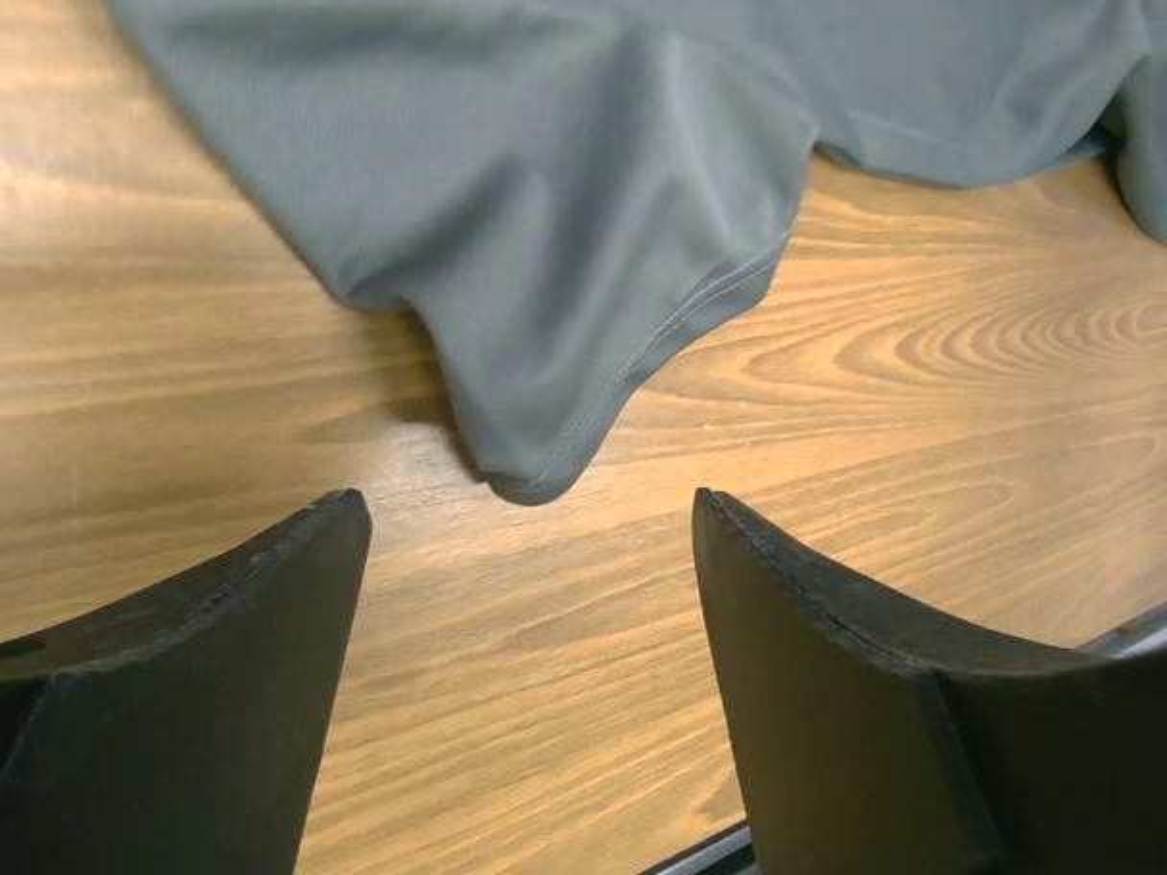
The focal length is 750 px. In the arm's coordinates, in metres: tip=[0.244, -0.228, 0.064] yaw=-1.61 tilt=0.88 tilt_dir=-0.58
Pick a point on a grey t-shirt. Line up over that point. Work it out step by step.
Grey t-shirt: at (542, 154)
Spot straight below the gripper: (424, 457)
Gap right in the picture: about 0.033 m
Gap up in the picture: about 0.077 m
Picture right, in the arm's axes = (cos(yaw), sin(yaw)) = (cos(-1.61), sin(-1.61)) = (-0.039, -0.999)
Picture up, in the arm's axes = (-sin(yaw), cos(yaw)) = (0.999, -0.039)
Move = gap right * picture right + gap up * picture up = 0.033 * (-0.039, -0.999) + 0.077 * (0.999, -0.039) = (0.076, -0.036) m
Goal = tip + move = (0.244, -0.228) + (0.076, -0.036) = (0.320, -0.264) m
Distance to move = sqrt(0.076^2 + (-0.036)^2) = 0.084 m
Lined up already (within 0.02 m)? 0.084 >= 0.02, so no
